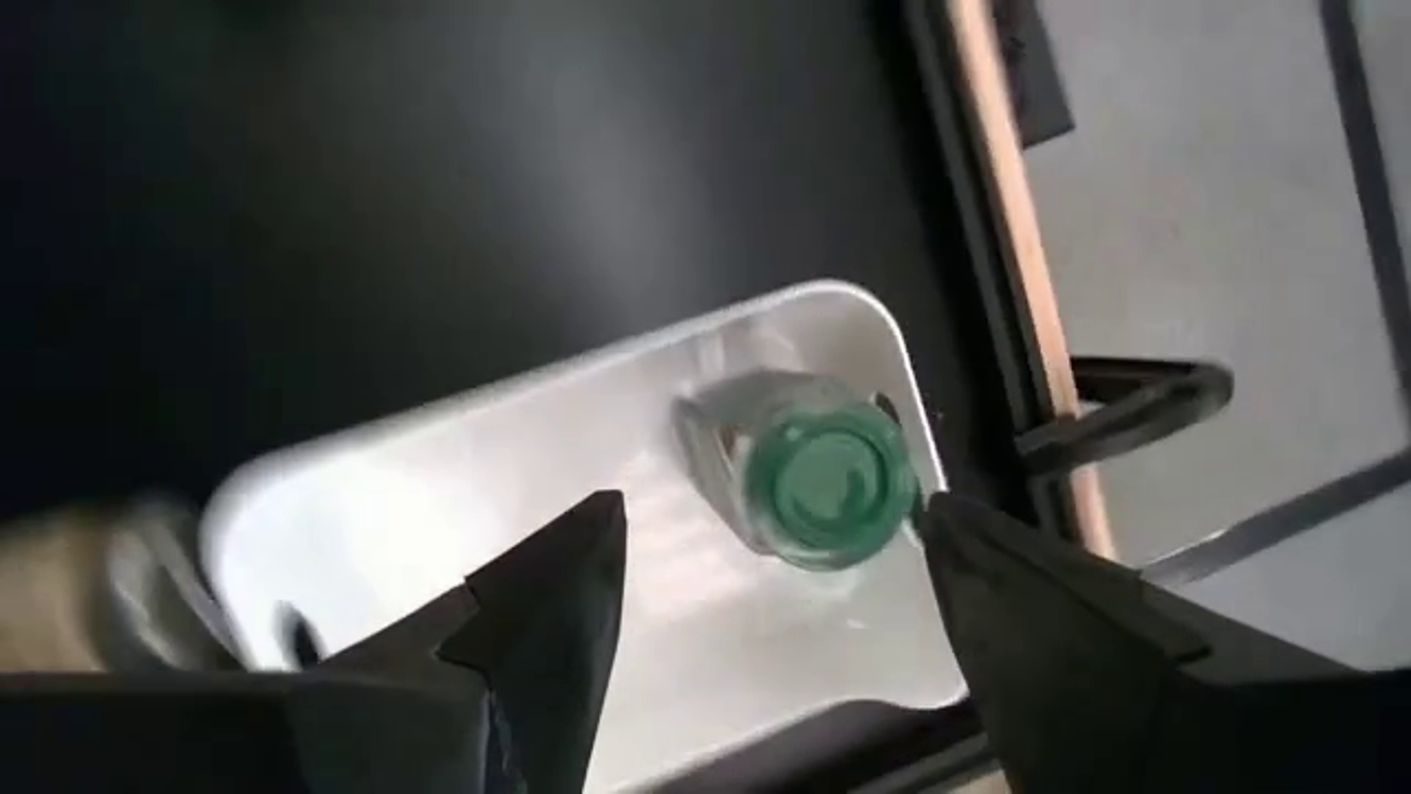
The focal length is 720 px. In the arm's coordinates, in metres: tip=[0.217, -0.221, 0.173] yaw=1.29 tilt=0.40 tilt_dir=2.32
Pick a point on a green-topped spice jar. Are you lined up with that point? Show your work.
Green-topped spice jar: pixel (827, 477)
Going straight down, the gripper lands at: (649, 441)
Gap right in the picture ≈ 0.030 m
Gap up in the picture ≈ -0.001 m
Picture right, in the arm's axes = (cos(yaw), sin(yaw)) = (cos(1.29), sin(1.29)) = (0.277, 0.961)
Picture up, in the arm's axes = (-sin(yaw), cos(yaw)) = (-0.961, 0.277)
Move = gap right · picture right + gap up · picture up = 0.030 · (0.277, 0.961) + (-0.001) · (-0.961, 0.277) = (0.009, 0.029) m
Target = tip + move = (0.217, -0.221) + (0.009, 0.029) = (0.226, -0.192) m
Distance to move = √(0.009² + 0.029²) = 0.030 m
Lined up (within 0.02 m)? 0.030 ≥ 0.02, so no
